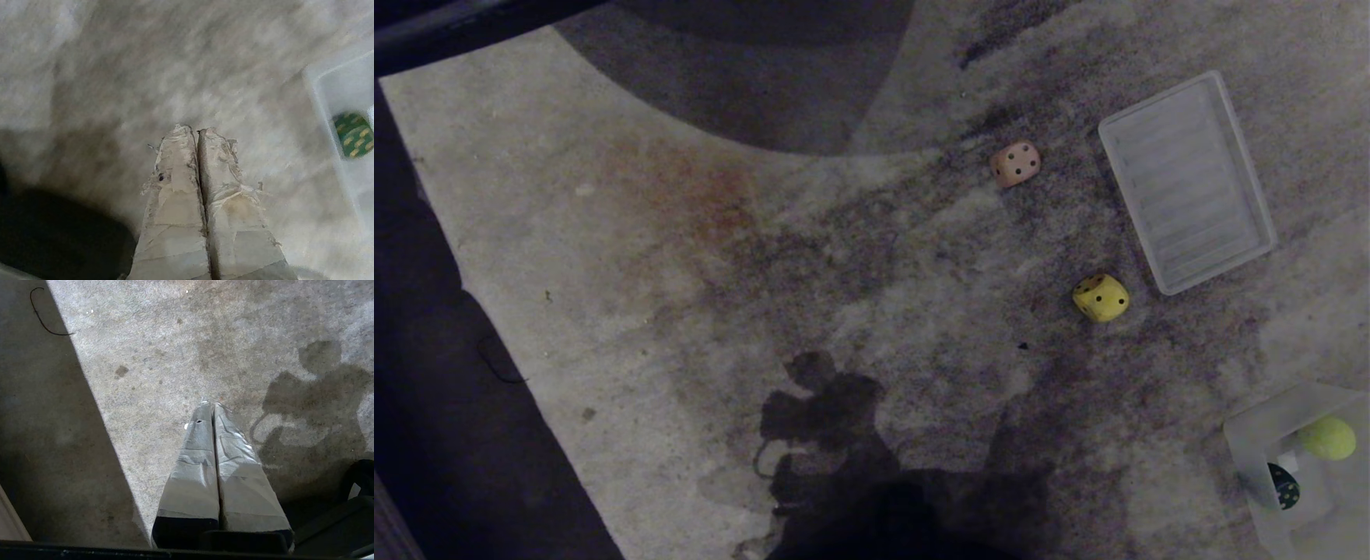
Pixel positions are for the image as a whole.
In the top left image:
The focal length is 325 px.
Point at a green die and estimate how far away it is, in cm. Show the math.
Location: (354, 135)
Edges: (348, 111), (362, 156)
Size in the image = √((362 - 348)² + (156 - 111)²) = 47 px
Real size ≈ 6.4 cm
Depth = focal length · real size / size in the image = 325 · 6.4 / 47 = 44.3 cm
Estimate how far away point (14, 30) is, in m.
0.432
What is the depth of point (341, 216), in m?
0.546
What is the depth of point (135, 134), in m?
0.491
